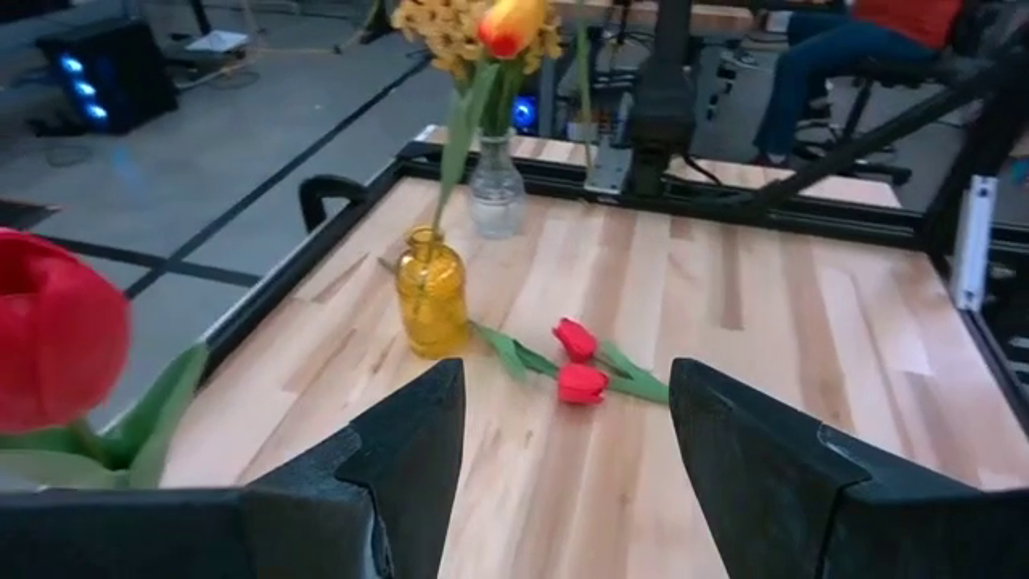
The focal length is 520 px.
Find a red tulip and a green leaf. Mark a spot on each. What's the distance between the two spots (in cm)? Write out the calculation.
Red tulip: at (61, 306), depth ~ 10.1 cm
Green leaf: at (126, 435), depth ~ 15.8 cm
Gap across the image ~ 5.1 cm
Depth gap = 15.8 - 10.1 = 5.7 cm
Distance = sqrt(gap across the image**2 + depth gap**2) = sqrt(5.1**2 + 5.7**2) = 7.6 cm
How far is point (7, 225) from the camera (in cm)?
223.8
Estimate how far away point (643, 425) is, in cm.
45.6
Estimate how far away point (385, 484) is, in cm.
6.2
